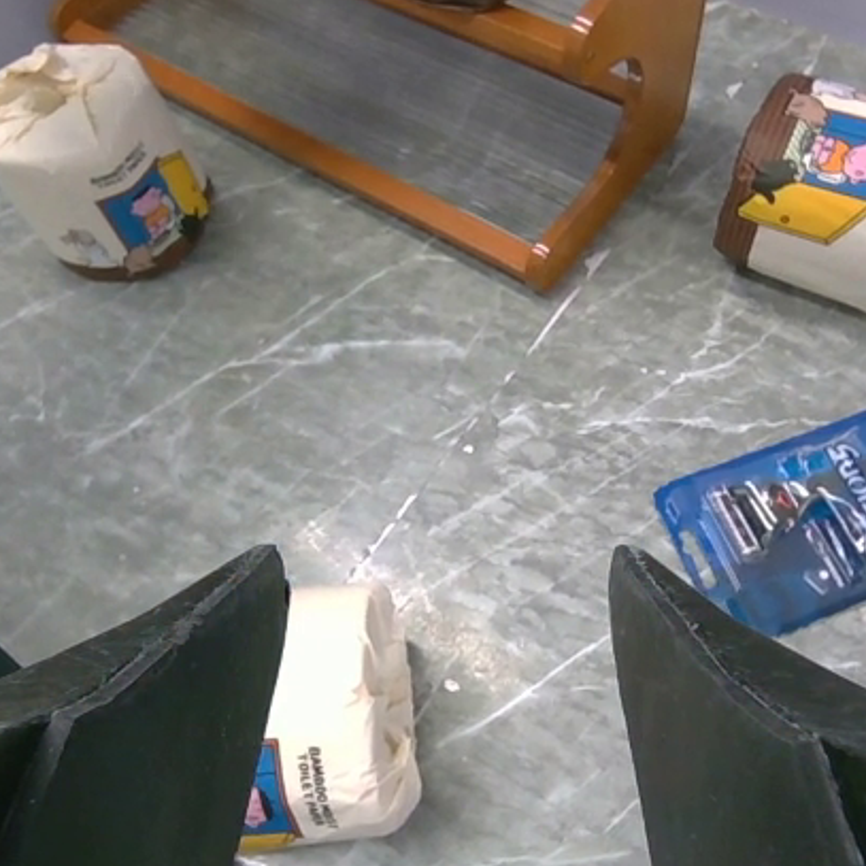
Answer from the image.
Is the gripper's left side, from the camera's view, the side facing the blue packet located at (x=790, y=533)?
No
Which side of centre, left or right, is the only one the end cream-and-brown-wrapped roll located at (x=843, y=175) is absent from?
Left
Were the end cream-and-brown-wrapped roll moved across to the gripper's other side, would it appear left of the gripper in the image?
Yes
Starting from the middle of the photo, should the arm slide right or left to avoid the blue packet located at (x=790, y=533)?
Left
